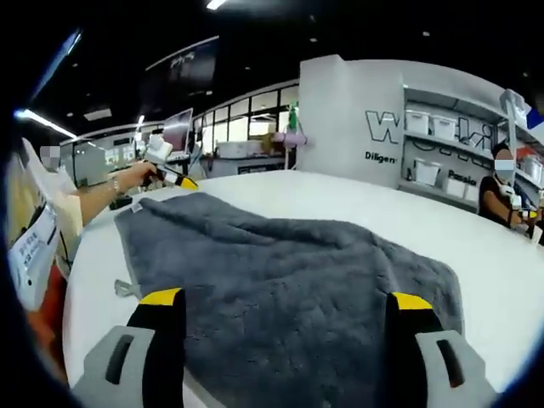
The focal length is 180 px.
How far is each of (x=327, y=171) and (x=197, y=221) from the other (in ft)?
8.791

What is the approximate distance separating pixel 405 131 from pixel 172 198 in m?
2.047

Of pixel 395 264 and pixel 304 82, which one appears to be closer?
pixel 395 264

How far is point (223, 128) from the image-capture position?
5188mm

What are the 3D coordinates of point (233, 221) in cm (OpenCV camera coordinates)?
(-8.7, 1.5, 31.2)

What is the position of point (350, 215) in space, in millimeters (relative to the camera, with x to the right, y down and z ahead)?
(173, 7, 432)

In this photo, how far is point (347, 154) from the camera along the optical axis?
8.241 feet

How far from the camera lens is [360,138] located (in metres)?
2.326

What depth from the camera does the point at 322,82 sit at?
2.273 metres

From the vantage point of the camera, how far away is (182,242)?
25.2 centimetres

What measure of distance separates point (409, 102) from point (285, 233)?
2637 millimetres

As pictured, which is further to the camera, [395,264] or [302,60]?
[302,60]

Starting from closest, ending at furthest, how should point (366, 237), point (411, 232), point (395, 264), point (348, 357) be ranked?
point (348, 357)
point (395, 264)
point (366, 237)
point (411, 232)

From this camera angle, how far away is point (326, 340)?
0.390 feet

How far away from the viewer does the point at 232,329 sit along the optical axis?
12.6 centimetres

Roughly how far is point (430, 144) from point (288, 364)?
2719mm

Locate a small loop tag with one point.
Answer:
(127, 289)

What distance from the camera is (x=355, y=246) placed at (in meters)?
0.260
